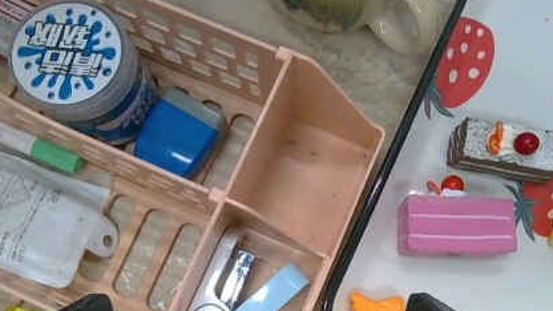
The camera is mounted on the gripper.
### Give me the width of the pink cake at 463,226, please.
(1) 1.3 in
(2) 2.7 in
1

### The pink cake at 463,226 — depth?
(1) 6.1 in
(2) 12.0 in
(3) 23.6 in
2

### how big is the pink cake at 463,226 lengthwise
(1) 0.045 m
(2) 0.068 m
2

